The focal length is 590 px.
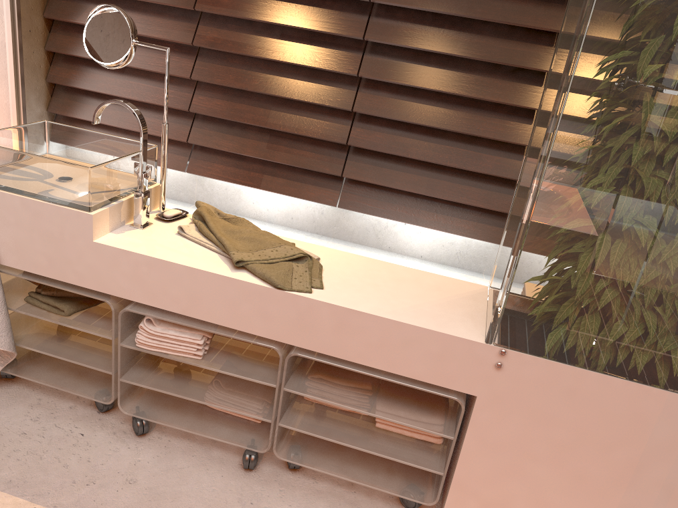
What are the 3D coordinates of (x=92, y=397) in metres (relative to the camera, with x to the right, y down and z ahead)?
(-0.76, 0.44, 1.84)

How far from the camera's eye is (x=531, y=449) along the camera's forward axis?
1496 mm

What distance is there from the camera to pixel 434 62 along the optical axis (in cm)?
316

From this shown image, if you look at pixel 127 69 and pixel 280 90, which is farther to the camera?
pixel 127 69

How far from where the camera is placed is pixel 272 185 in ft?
11.7

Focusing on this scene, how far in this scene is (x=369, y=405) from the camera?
5.31 ft

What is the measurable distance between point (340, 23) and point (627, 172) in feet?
7.54

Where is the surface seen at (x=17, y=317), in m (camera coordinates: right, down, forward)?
(-1.06, 0.21, 1.96)

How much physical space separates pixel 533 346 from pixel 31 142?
1.62 meters

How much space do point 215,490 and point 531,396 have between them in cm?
90

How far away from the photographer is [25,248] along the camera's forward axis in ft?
5.54

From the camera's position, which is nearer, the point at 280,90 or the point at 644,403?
the point at 644,403

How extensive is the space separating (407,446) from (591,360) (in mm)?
574

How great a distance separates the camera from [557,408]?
1439 millimetres

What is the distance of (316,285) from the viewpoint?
1573mm

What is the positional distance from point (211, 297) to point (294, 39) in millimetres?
2157

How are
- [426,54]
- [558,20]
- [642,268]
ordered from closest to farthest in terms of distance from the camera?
[642,268] → [558,20] → [426,54]

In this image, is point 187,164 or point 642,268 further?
point 187,164

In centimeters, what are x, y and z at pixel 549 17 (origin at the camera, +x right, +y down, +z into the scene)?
(103, -116, 291)

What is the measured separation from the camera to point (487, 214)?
3.37 meters

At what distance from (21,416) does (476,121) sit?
2490mm

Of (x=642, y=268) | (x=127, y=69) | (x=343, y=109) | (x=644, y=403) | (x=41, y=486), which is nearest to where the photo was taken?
(x=642, y=268)

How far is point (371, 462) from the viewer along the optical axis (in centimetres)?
176
